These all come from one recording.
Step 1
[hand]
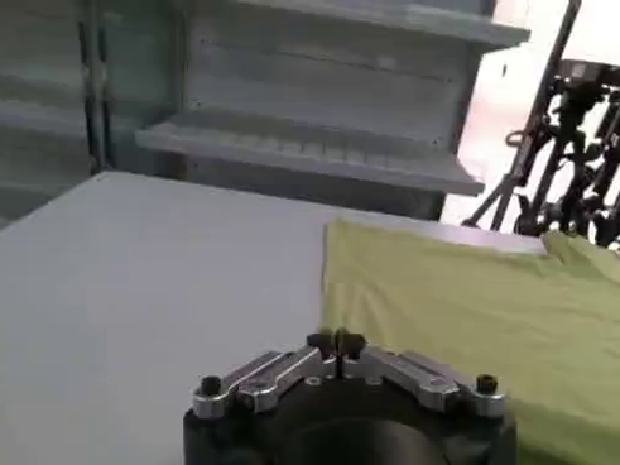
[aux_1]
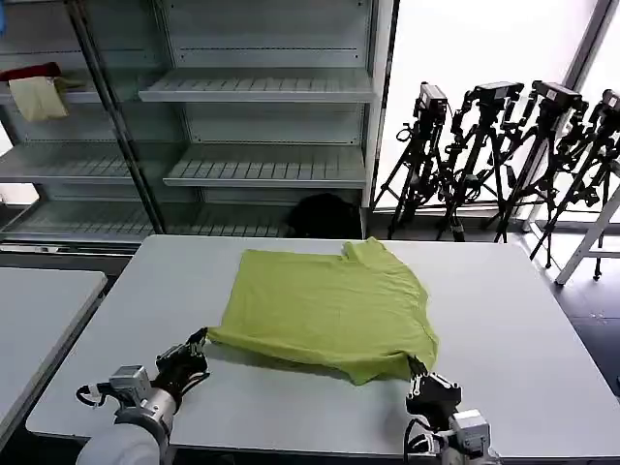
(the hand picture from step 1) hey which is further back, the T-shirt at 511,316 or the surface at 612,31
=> The surface at 612,31
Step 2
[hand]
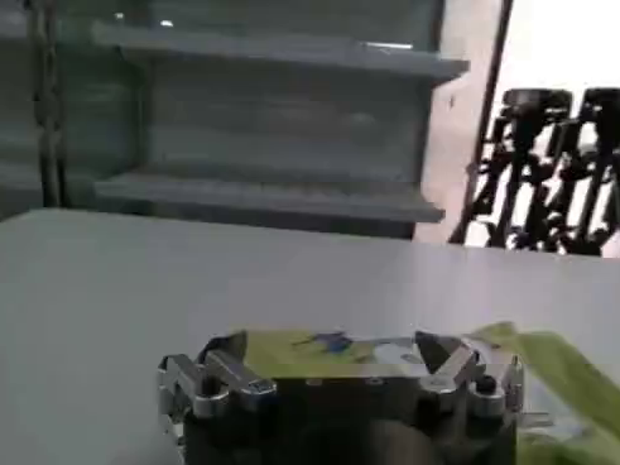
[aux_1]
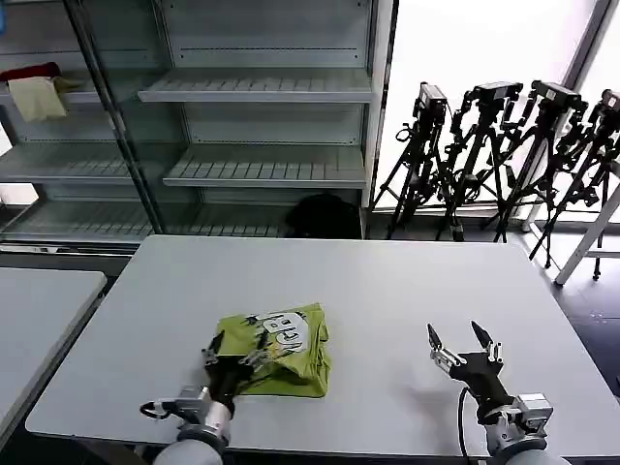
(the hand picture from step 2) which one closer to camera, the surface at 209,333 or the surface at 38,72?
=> The surface at 209,333
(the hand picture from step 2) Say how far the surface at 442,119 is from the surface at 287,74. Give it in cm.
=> Approximately 49.6 cm
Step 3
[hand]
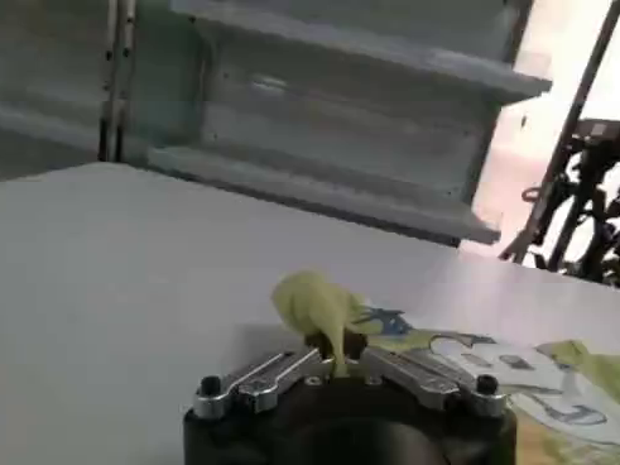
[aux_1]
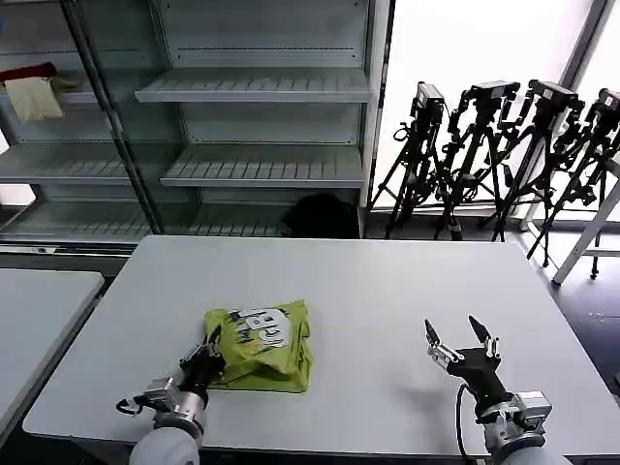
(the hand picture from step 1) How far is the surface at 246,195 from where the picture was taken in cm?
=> Approximately 60.5 cm
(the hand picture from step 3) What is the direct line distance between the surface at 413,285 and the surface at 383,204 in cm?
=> Approximately 65.0 cm
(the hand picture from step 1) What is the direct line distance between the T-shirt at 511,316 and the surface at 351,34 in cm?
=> Approximately 108.4 cm
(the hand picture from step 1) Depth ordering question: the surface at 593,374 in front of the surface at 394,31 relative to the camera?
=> Yes
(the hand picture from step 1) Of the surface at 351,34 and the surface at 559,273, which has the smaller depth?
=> The surface at 559,273
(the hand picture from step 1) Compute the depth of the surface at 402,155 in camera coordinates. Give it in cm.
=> Approximately 120.0 cm
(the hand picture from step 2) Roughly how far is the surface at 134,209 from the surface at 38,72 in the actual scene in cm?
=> Approximately 55.7 cm
